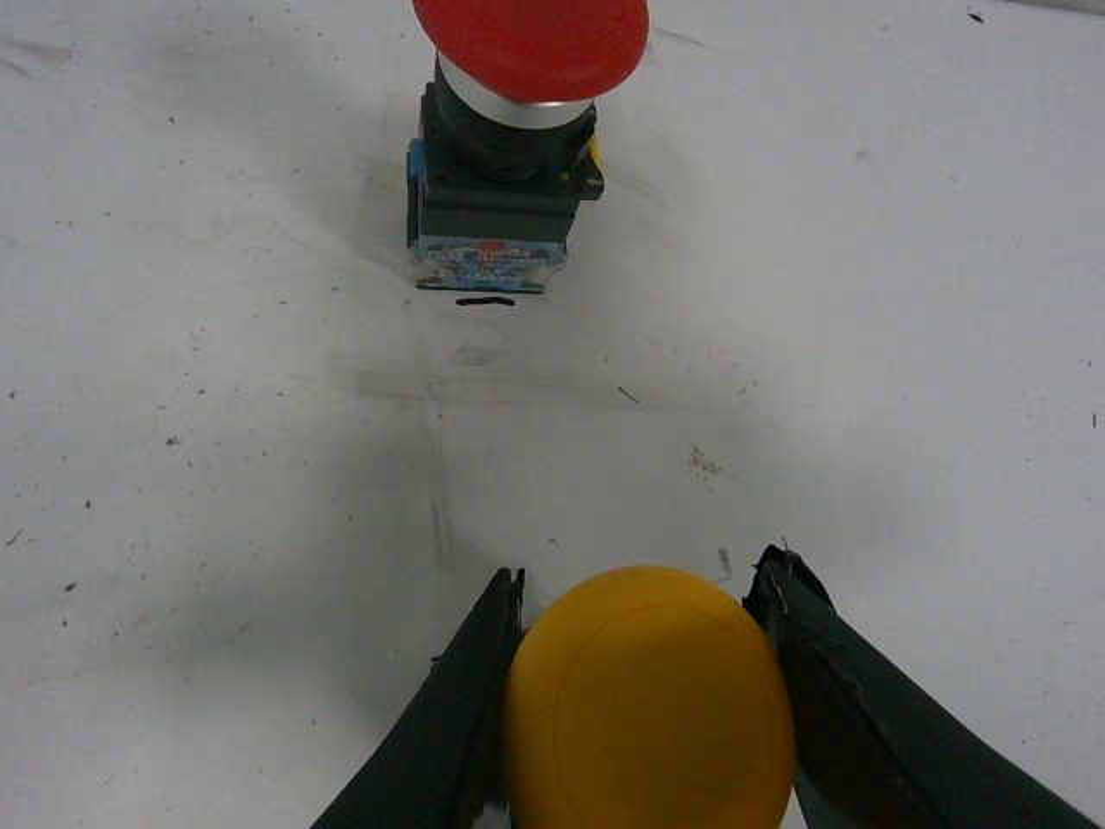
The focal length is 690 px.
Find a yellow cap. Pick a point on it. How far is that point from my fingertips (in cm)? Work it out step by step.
Where the fingertips would meet: at (608, 577), depth ≈ 10.0 cm
Yellow cap: at (646, 712), depth ≈ 7.7 cm
Forward = object depth - fingertip depth = 7.7 - 10.0 = -2.3 cm
Right of the fingertips ≈ 0.3 cm
Down from the fingertips ≈ 1.0 cm
Distance = √(forward² + right² + down²) = √((-2.3)² + 0.3² + 1.0²) = 2.5 cm
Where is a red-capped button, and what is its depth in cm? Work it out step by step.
Location: (530, 50)
Edges: (441, 50), (643, 50)
Size in the image = 643 - 441 = 202 px
Real size ≈ 3.2 cm
Depth = focal length · real size / size in the image = 690 · 3.2 / 202 = 10.9 cm
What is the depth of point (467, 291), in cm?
17.2
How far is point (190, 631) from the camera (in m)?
0.136
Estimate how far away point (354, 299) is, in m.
0.165
